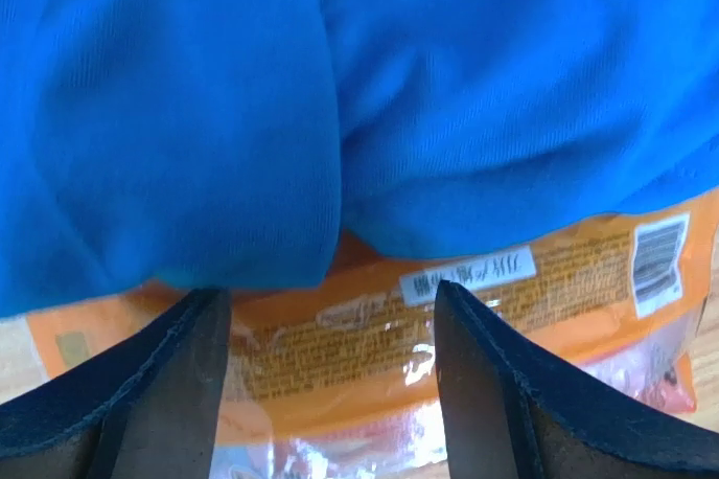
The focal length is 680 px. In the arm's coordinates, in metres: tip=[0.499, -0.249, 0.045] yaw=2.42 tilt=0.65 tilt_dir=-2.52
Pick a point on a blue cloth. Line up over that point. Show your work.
Blue cloth: at (286, 31)
Going straight down, the gripper lands at: (328, 287)
Gap right in the image ~ -0.012 m
Gap up in the image ~ 0.056 m
Image right, in the arm's axes = (cos(yaw), sin(yaw)) = (cos(2.42), sin(2.42)) = (-0.751, 0.661)
Image up, in the arm's axes = (-sin(yaw), cos(yaw)) = (-0.661, -0.751)
Move = gap right * image right + gap up * image up = -0.012 * (-0.751, 0.661) + 0.056 * (-0.661, -0.751) = (-0.028, -0.050) m
Target = tip + move = (0.499, -0.249) + (-0.028, -0.050) = (0.471, -0.299) m
Length of the move = sqrt((-0.028)**2 + (-0.050)**2) = 0.057 m
Lined up before moving (within 0.02 m)? 0.057 >= 0.02, so no
